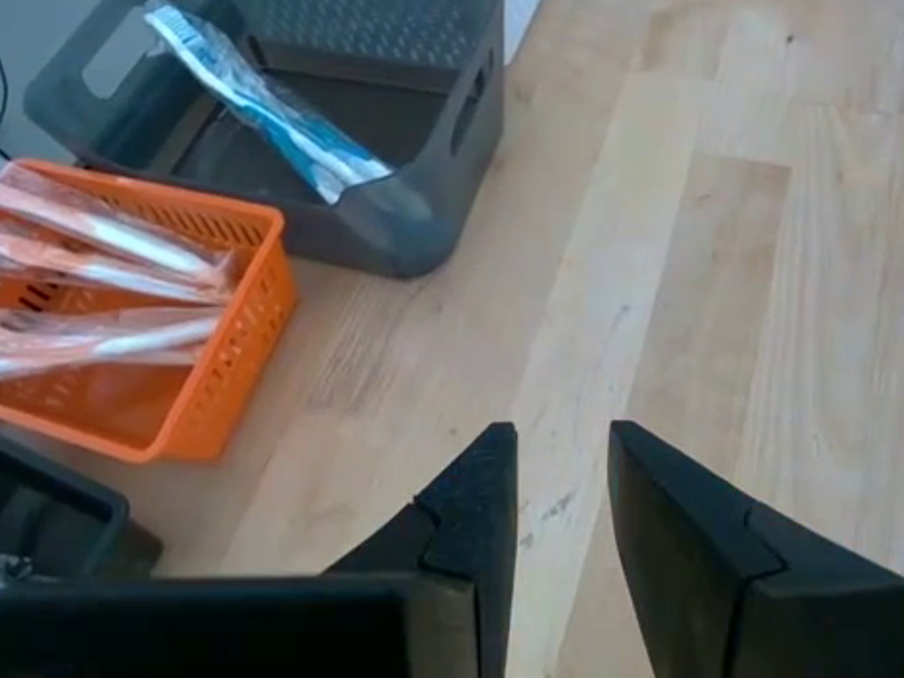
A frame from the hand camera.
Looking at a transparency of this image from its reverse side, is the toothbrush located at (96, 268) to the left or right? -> right
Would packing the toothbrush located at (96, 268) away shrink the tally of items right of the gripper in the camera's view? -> no
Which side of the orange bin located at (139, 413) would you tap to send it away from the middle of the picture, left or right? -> right
